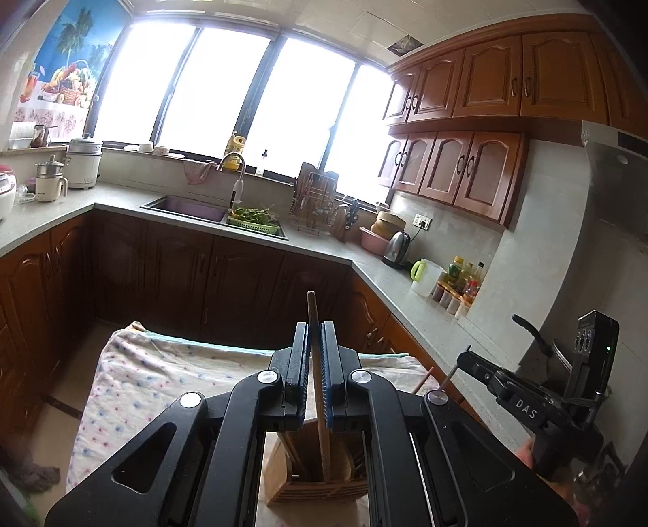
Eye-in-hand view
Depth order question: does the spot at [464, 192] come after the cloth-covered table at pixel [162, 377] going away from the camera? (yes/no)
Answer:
yes
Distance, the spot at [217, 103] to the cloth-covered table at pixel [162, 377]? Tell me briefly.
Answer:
Roughly 1.85 meters.
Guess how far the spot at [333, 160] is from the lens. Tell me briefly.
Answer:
I'd say 1.85 meters.
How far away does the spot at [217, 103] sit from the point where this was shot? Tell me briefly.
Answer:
Its depth is about 1.48 meters.
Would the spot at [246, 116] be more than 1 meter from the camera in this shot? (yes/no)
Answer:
yes
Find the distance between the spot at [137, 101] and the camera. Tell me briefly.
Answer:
About 1.26 meters from the camera.
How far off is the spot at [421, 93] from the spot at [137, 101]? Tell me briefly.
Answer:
Best guess: 2.05 meters.
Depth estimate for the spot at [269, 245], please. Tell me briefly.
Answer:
I'd estimate 1.20 meters.
